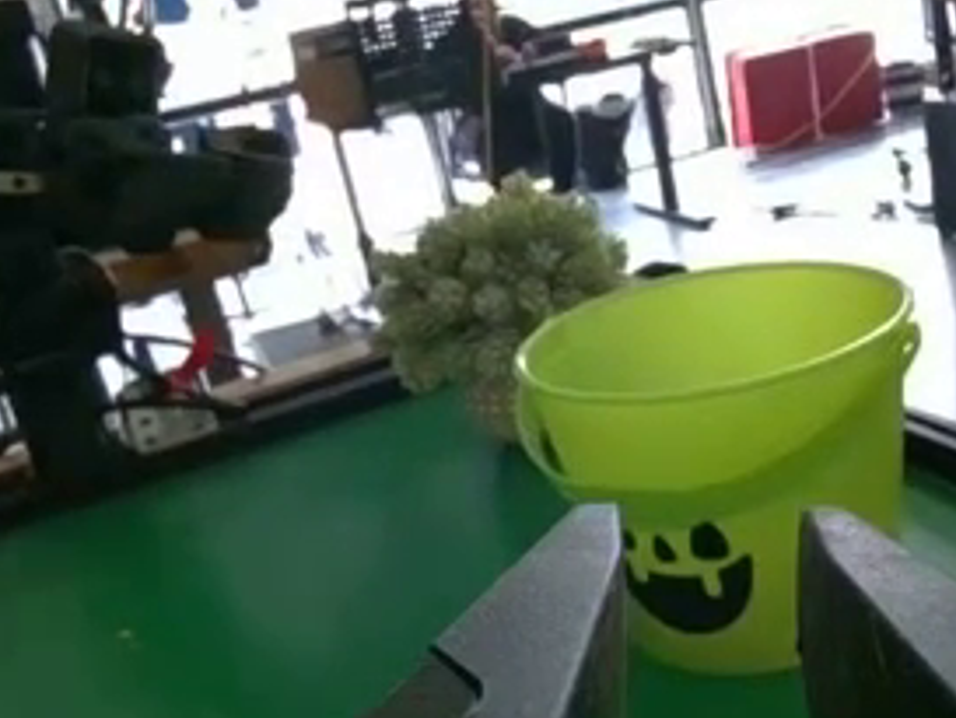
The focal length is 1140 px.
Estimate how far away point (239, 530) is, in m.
0.631
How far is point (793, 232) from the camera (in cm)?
310.5
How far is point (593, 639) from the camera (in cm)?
7.9
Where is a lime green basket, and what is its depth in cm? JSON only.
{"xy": [768, 415], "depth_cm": 32.4}
